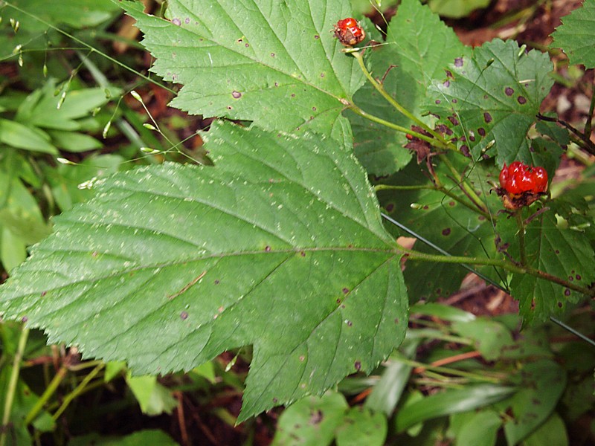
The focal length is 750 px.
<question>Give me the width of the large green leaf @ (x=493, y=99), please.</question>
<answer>Roughly 33mm.</answer>
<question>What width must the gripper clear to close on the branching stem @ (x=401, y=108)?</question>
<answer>My estimate is 2mm.</answer>
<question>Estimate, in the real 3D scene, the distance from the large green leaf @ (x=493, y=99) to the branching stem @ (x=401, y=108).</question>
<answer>Somewhere around 28mm.</answer>
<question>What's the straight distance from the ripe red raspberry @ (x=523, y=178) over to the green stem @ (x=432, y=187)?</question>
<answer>Best guess: 31mm.</answer>
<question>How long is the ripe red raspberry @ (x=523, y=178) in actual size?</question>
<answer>My estimate is 11mm.</answer>
